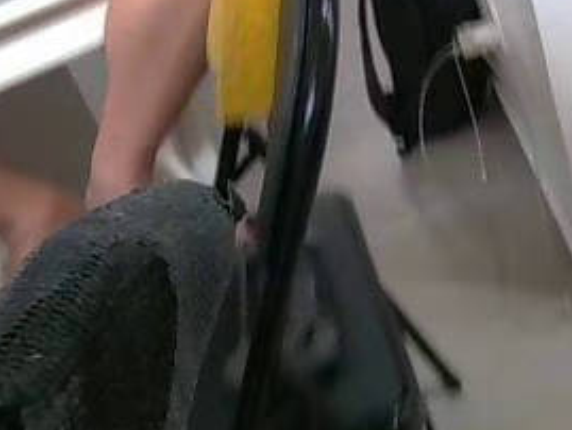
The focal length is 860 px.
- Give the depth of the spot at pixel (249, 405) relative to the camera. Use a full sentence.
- Relative to the camera, the spot at pixel (249, 405) sits at a depth of 58.9 cm.
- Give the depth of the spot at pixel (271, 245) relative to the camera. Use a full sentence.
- Relative to the camera, the spot at pixel (271, 245) sits at a depth of 53.8 cm.
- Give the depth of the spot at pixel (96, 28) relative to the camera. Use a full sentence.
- Relative to the camera, the spot at pixel (96, 28) sits at a depth of 88.4 cm.
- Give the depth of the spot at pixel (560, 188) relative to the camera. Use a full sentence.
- Relative to the camera, the spot at pixel (560, 188) sits at a depth of 113.2 cm.
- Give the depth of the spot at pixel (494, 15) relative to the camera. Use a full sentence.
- Relative to the camera, the spot at pixel (494, 15) sits at a depth of 123.7 cm.
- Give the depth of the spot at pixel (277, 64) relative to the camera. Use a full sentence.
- Relative to the camera, the spot at pixel (277, 64) sits at a depth of 56.1 cm.
